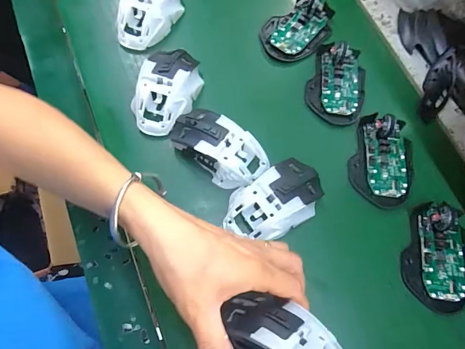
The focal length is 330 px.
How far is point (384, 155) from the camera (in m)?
0.374
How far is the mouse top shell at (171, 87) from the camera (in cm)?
39.6
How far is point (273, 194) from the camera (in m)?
0.333
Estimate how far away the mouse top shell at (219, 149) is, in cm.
37.1
